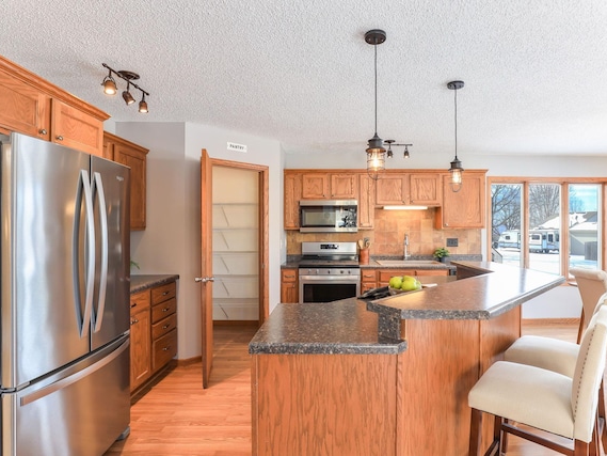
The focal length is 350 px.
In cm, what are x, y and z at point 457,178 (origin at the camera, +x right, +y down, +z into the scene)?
(119, -38, 266)

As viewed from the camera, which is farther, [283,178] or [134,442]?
[283,178]

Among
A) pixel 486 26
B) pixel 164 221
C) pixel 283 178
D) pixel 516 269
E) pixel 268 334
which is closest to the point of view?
pixel 268 334

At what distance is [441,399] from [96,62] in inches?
111

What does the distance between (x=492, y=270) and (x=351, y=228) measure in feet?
7.08

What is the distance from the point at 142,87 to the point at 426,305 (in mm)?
2560

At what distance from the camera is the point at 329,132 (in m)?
3.92

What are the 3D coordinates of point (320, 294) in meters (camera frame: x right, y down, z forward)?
(0.22, 0.84, 4.40)

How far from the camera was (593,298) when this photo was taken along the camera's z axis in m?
3.16

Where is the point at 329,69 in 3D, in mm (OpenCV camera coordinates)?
(175, -1065, 2344)

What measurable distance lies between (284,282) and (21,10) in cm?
343

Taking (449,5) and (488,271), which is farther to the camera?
(488,271)

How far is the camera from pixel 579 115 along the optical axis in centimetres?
319

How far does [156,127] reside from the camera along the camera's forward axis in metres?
3.54

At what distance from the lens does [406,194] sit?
4.77 metres

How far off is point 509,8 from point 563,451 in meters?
2.06

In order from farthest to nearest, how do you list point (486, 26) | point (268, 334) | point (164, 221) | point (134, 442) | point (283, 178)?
1. point (283, 178)
2. point (164, 221)
3. point (134, 442)
4. point (486, 26)
5. point (268, 334)

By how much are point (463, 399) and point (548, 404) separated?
0.40m

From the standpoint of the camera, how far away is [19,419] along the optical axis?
158cm

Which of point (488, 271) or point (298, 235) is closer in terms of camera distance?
point (488, 271)

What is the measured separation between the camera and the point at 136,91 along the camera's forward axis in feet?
9.19

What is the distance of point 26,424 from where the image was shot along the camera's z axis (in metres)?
1.60

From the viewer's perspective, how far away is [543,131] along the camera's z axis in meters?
3.74
